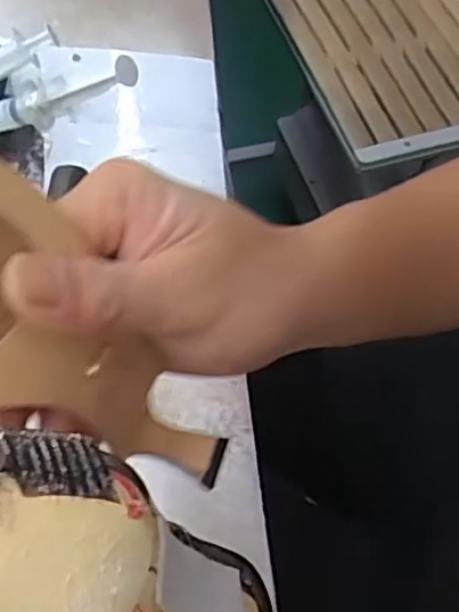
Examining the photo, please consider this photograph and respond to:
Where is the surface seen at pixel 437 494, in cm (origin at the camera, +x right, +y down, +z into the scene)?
(15.7, 14.2, 53.8)

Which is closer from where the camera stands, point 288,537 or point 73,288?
point 73,288

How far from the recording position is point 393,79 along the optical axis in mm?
986

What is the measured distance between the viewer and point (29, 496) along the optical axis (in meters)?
0.19

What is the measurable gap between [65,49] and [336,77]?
20.01 inches

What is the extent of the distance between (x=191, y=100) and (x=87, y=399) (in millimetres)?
342

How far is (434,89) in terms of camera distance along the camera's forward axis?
0.98 metres

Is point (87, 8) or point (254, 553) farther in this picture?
point (87, 8)

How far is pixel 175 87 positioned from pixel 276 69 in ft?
2.53

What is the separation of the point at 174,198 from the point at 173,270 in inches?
1.12

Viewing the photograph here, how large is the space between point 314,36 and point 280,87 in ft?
0.95

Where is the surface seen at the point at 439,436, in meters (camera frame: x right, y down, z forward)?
(0.158, 0.099, 0.539)

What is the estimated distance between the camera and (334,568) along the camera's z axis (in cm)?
53.8

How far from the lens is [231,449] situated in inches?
15.79

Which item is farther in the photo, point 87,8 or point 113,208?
point 87,8

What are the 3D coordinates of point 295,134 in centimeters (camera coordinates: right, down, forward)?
(12.1, -31.5, 132.2)

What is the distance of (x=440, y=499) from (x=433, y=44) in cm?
71.2

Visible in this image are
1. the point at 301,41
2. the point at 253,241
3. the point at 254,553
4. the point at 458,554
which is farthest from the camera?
the point at 301,41

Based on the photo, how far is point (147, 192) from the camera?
243mm

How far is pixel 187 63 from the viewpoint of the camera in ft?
1.84

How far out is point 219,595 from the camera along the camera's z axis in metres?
0.28

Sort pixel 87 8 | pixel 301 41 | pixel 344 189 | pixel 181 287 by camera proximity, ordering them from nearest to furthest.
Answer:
pixel 181 287, pixel 87 8, pixel 301 41, pixel 344 189

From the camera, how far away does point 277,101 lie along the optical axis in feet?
4.24
